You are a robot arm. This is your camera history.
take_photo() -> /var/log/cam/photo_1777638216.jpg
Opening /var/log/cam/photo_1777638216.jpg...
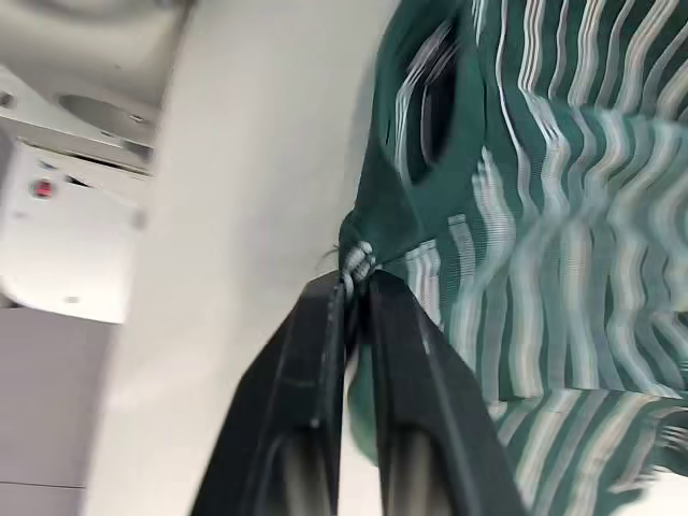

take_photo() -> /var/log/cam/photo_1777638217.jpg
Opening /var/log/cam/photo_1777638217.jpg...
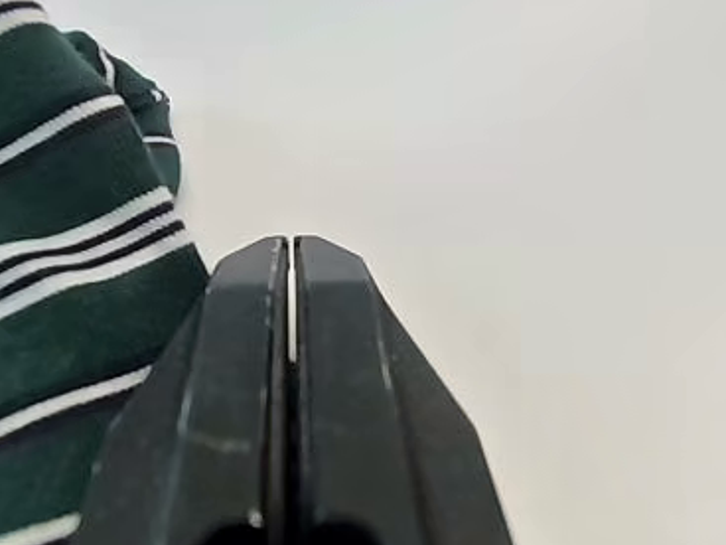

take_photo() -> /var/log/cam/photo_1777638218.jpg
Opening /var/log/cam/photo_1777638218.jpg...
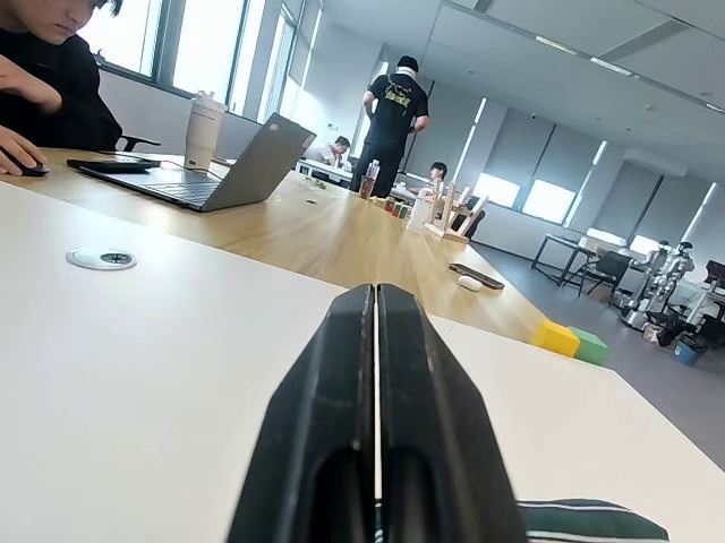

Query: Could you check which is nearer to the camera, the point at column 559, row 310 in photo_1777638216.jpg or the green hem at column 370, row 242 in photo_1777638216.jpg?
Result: the green hem at column 370, row 242 in photo_1777638216.jpg
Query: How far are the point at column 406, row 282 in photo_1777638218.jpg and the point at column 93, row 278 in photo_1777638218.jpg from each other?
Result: about 52 cm
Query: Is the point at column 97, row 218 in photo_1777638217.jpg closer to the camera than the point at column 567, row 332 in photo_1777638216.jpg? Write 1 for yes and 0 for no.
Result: 1
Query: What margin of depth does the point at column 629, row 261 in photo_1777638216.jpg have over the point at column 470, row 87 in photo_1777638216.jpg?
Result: about 2 cm
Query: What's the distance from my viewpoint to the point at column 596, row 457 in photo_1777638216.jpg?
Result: about 16 cm
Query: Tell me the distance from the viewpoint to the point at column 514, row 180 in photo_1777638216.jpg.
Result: about 15 cm
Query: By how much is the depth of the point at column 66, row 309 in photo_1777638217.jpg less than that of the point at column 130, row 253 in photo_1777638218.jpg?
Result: 30 cm
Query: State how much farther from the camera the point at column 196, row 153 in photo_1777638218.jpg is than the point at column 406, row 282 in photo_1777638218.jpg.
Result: about 38 cm
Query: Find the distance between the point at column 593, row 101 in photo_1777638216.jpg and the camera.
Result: about 16 cm
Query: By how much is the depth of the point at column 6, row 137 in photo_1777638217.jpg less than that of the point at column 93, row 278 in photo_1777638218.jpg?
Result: 23 cm
